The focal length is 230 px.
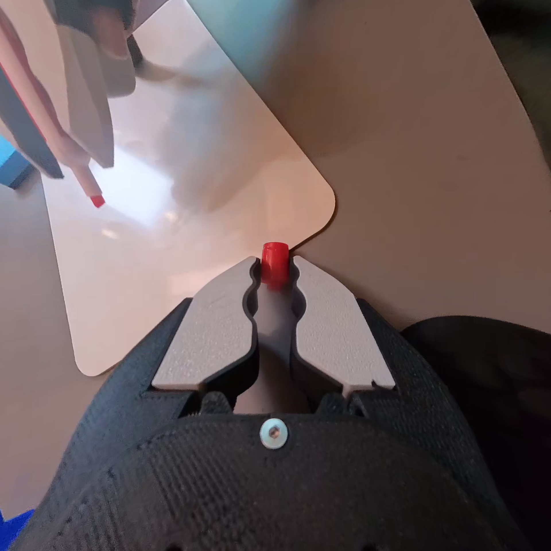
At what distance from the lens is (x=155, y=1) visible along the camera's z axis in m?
0.262

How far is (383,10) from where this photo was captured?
0.552 ft

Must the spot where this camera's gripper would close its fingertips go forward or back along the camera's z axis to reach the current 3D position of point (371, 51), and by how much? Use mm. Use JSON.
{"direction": "forward", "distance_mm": 20}

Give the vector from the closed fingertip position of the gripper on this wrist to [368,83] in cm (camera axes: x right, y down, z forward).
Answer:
(6.5, -12.3, 1.5)

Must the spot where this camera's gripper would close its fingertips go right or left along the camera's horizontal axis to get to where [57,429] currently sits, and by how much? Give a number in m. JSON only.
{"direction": "left", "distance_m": 0.164}

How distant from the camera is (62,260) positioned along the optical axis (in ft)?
0.705

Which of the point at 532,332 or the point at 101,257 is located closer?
the point at 532,332

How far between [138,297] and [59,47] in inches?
5.51

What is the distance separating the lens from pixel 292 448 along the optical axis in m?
0.047

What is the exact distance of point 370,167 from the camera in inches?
5.77

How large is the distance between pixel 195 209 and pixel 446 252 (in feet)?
0.555

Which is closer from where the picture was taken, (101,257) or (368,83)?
(368,83)

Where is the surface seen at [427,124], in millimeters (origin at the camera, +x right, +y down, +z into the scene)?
(93, -93, 141)

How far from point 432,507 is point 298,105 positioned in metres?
0.214

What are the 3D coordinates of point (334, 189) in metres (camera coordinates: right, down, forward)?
(0.039, -0.056, 0.151)

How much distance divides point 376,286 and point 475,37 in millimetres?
168

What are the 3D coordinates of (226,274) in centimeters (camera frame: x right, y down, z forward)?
(-2.3, -0.1, 10.8)

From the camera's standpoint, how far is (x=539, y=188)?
117mm

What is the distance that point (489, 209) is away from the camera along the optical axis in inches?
4.81

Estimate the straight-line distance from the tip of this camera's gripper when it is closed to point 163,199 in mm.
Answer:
118

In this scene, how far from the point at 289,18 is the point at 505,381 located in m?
0.290

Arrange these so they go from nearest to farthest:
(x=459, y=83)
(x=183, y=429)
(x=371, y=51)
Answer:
1. (x=183, y=429)
2. (x=459, y=83)
3. (x=371, y=51)

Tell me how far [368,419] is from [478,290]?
103mm

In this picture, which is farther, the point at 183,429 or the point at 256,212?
the point at 256,212

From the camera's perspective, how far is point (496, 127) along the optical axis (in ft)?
0.425

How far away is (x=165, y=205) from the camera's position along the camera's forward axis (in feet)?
0.628

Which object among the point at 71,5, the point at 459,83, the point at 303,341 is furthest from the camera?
the point at 459,83
